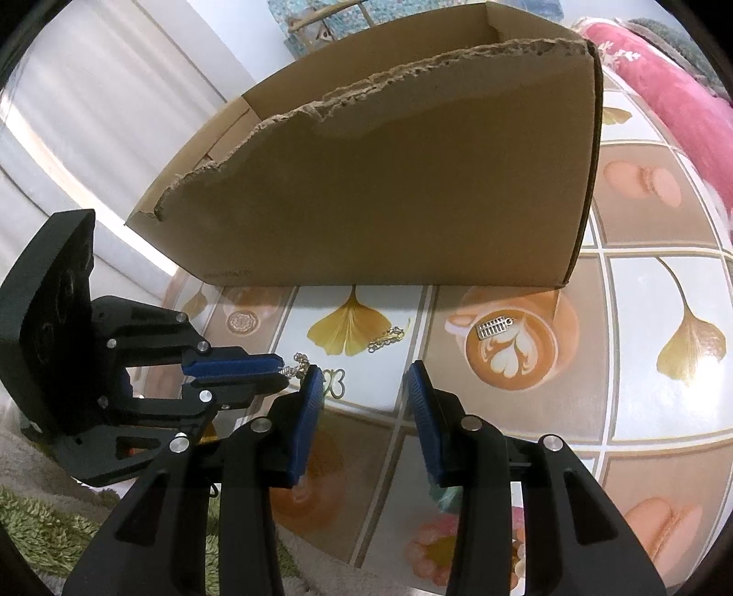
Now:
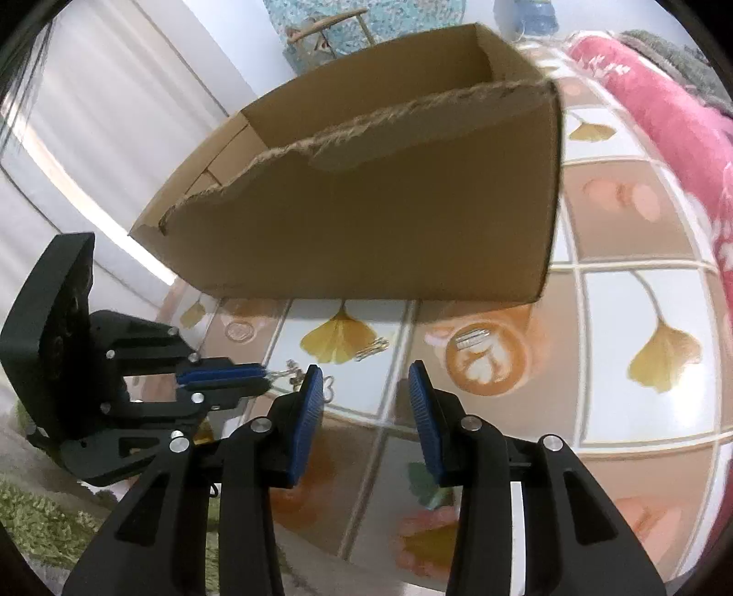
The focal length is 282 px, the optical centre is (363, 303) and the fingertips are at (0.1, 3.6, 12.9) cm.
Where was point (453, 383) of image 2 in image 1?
[476, 376]
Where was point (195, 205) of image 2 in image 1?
[191, 185]
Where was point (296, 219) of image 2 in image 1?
[302, 196]
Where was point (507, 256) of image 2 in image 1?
[537, 237]
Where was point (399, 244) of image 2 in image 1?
[418, 222]
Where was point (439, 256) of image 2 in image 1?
[462, 235]
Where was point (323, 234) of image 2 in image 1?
[333, 212]
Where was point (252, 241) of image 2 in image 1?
[253, 223]
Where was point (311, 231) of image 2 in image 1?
[319, 209]
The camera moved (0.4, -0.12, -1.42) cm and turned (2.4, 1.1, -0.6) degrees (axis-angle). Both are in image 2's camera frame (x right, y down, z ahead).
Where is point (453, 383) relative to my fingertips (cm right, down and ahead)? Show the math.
Same point in image 1: (476, 376)
Lens distortion: too large to triangulate
Depth: about 13.2 cm
Right of the camera: about 4.5 cm
Down from the camera: about 4.0 cm
Offset = (right, down, depth) - fingertips = (4.5, 4.0, 13.2) - (0.1, 3.6, 12.9) = (4.4, 0.4, 0.3) cm
Would the fingertips close on that exact spot? maybe
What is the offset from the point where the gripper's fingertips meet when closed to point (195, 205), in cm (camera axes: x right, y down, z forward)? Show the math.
Same point in image 1: (191, 185)
Lens distortion: too large to triangulate
Depth: about 12.3 cm
Right of the camera: about -8.8 cm
Down from the camera: about -5.1 cm
Offset = (right, down, depth) - fingertips = (-8.8, -5.1, 12.3) - (0.1, 3.6, 12.9) = (-8.9, -8.7, -0.6) cm
Would the fingertips close on that exact spot? no
